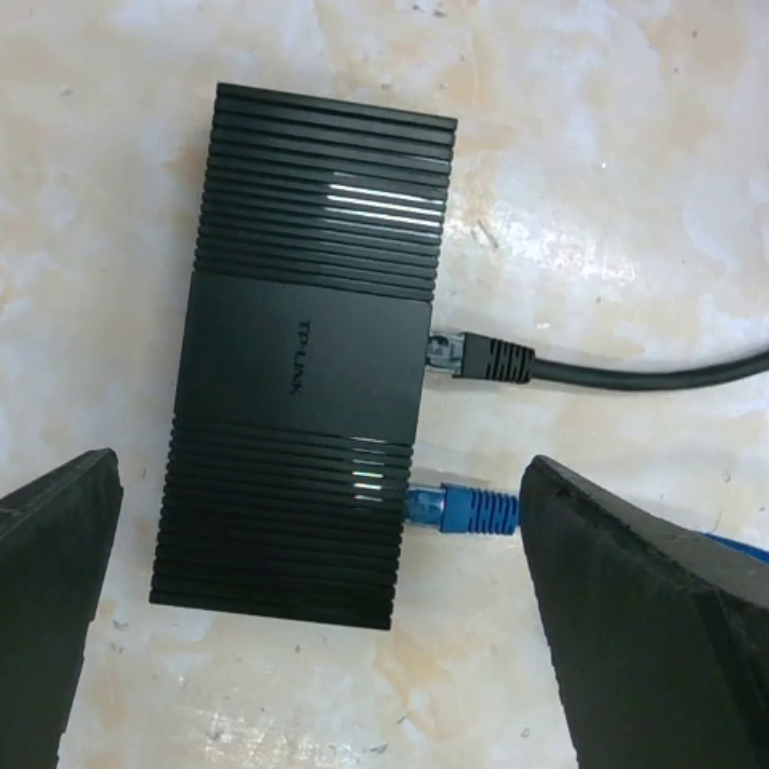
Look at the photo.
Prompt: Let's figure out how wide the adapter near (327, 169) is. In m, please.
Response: ~0.06 metres.

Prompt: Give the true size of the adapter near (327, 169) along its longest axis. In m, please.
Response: ~0.14 metres.

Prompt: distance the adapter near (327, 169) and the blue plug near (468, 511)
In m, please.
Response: ~0.10 metres.

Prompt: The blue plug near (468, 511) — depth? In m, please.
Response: ~0.20 metres.

